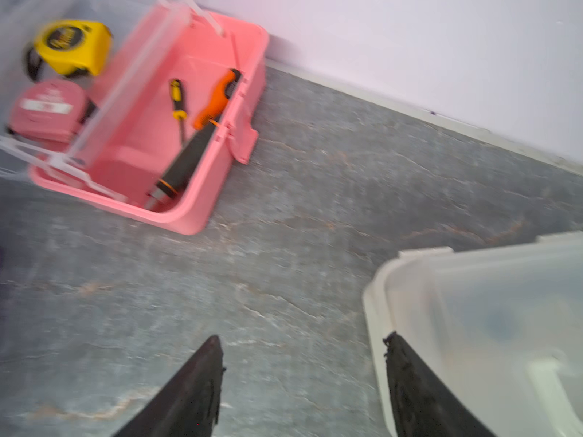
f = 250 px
<question>Find out if the spot at column 263, row 47 is farther than 10 cm from the camera</question>
<answer>yes</answer>
<question>Give me the depth of the spot at column 309, row 382. Use cm. Tell me briefly.</question>
<answer>Maybe 24.8 cm.</answer>
<question>What's the distance from my viewpoint to the spot at column 174, row 411, in cm? Tell me briefly.</question>
<answer>That's 6.9 cm.</answer>
<question>Which is the closer of the two, the spot at column 10, row 180 or the spot at column 92, row 55? Tell me briefly.</question>
<answer>The nearer one is the spot at column 92, row 55.</answer>
<question>Could you estimate how far the spot at column 427, row 195 is from the camera, in cm? Tell me briefly.</question>
<answer>I'd estimate 32.7 cm.</answer>
<question>I'd like to know the distance between the spot at column 92, row 55 and the spot at column 174, row 411. Use cm. Tell me briefly.</question>
<answer>My estimate is 33.3 cm.</answer>
